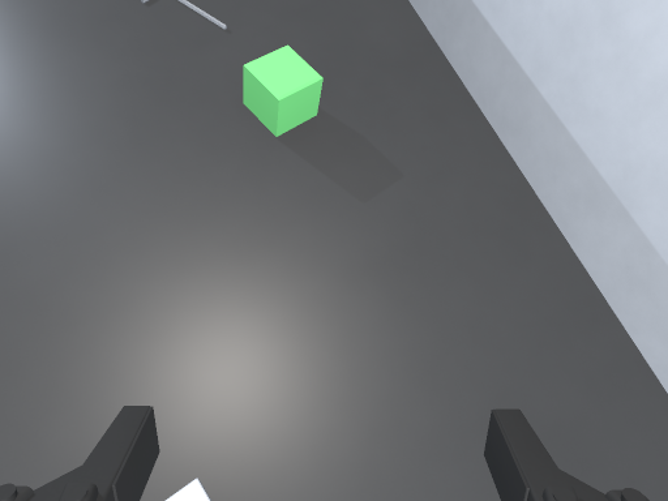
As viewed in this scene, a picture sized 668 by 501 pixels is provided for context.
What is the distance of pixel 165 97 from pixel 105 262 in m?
0.11

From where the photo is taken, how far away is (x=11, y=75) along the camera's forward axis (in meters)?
0.28

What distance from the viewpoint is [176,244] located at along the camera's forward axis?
243 mm

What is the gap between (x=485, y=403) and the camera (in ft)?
0.75

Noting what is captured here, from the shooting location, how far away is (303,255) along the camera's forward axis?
0.823ft

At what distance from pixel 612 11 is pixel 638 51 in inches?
2.41

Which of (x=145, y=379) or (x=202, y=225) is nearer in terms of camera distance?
(x=145, y=379)

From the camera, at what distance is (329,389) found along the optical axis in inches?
8.69

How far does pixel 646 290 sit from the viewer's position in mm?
652

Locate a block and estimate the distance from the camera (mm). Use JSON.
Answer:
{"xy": [282, 90], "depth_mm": 261}

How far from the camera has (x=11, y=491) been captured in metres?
0.11

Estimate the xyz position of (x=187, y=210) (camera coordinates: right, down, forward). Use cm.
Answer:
(-7.4, -2.0, 25.3)

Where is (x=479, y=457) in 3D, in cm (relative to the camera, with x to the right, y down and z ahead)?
(6.3, 8.9, 21.6)

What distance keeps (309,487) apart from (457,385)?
0.261ft

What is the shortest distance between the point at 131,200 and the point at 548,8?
0.66 meters

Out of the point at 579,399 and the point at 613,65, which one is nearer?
the point at 579,399

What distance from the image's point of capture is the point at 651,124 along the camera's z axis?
0.59 metres

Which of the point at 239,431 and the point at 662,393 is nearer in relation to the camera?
the point at 239,431

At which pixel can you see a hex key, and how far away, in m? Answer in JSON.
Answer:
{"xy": [200, 12], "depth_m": 0.322}
